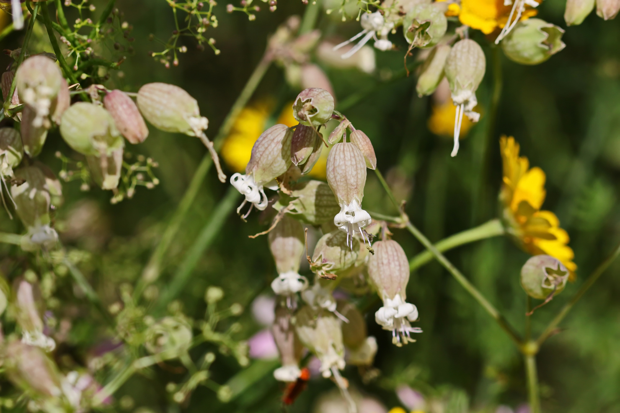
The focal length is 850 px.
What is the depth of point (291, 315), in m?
0.16
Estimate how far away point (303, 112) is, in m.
0.14
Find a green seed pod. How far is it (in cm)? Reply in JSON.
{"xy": [171, 109], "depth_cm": 14.5}
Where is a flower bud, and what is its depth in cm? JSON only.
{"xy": [465, 81], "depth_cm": 15.6}
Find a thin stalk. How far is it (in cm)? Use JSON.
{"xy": [199, 177], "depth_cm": 19.9}
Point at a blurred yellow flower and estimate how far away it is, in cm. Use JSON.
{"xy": [528, 208], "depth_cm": 17.7}
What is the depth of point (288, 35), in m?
0.22
